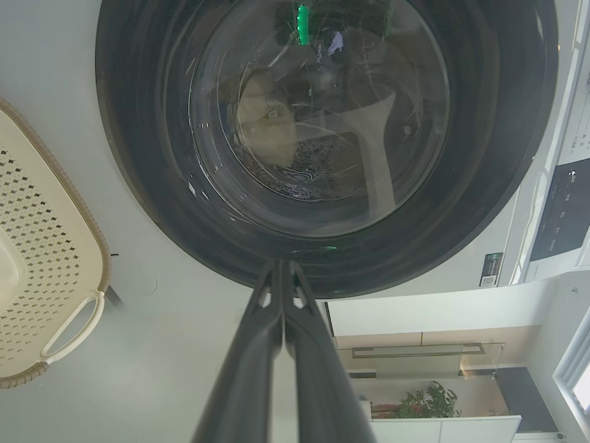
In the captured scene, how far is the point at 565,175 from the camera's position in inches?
15.04

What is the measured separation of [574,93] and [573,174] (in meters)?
0.108

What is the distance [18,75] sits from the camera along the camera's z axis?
0.320 m

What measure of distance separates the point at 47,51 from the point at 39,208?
18.1 cm

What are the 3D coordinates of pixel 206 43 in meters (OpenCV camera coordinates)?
(-0.093, -0.187, 0.315)

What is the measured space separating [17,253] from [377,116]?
1.590 feet

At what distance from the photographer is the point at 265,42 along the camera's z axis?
1.109ft

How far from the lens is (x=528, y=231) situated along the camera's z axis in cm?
42.5

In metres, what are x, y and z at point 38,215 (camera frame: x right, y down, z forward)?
(-0.321, -0.008, 0.349)

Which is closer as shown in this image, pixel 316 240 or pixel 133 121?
pixel 133 121

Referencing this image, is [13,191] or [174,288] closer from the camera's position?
[13,191]

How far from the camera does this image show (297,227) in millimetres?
435

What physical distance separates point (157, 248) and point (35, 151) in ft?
0.638

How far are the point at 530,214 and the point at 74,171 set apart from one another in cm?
61.4

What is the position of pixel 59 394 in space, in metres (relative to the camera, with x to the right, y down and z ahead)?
(-0.421, 0.310, 0.483)

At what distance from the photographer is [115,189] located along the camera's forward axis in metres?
0.394

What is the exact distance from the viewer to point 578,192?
1.311 ft

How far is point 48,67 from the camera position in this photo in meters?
0.315

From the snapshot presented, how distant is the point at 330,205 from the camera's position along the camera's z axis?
1.438ft

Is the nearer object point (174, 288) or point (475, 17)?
point (475, 17)

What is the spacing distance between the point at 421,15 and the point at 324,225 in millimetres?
260
